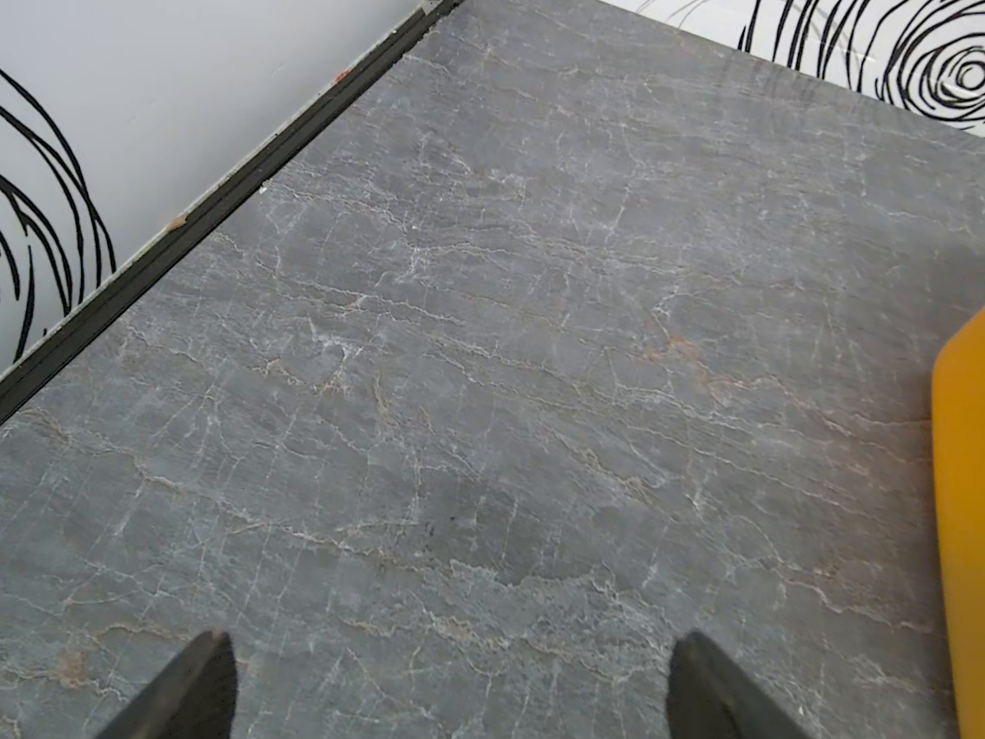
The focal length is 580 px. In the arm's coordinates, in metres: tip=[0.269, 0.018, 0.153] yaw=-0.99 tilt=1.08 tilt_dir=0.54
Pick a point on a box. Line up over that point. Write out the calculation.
Box: at (978, 442)
Going straight down, the gripper lands at: (425, 709)
Gap right in the picture: about 0.219 m
Gap up in the picture: about 0.082 m
Picture right, in the arm's axes = (cos(yaw), sin(yaw)) = (cos(-0.99), sin(-0.99)) = (0.549, -0.836)
Picture up, in the arm's axes = (-sin(yaw), cos(yaw)) = (0.836, 0.549)
Move = gap right * picture right + gap up * picture up = 0.219 * (0.549, -0.836) + 0.082 * (0.836, 0.549) = (0.189, -0.138) m
New position = tip + move = (0.269, 0.018) + (0.189, -0.138) = (0.458, -0.120) m
Distance to move = sqrt(0.189^2 + (-0.138)^2) = 0.234 m
Lined up before moving (within 0.02 m)? 0.234 >= 0.02, so no
